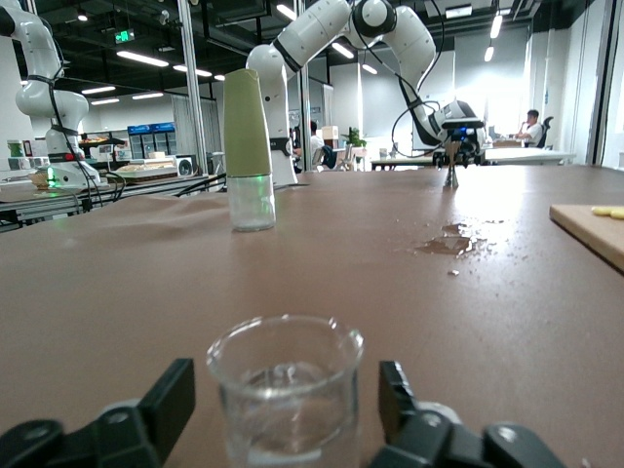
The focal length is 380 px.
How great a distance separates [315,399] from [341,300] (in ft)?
0.534

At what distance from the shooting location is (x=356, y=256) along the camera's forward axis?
1.391 feet

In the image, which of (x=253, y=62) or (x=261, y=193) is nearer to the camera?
(x=261, y=193)

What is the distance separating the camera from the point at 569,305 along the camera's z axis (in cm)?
27.6

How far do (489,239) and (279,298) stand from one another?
29.4 centimetres

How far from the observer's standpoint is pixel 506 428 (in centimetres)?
10.2

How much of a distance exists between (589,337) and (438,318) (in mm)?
90

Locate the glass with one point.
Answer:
(285, 390)

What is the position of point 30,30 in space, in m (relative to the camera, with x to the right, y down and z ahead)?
(-1.063, -0.768, 1.404)

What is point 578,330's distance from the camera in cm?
24.1

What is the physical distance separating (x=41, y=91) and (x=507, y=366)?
177.1 cm

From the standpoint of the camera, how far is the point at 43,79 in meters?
1.424

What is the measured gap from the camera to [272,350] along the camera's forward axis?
214 mm

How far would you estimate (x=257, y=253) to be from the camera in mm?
452

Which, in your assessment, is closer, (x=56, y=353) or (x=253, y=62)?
(x=56, y=353)

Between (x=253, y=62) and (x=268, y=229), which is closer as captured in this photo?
(x=268, y=229)

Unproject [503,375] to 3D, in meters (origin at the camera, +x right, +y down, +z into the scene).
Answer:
(0.100, 0.075, 0.199)

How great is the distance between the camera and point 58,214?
53.83 inches
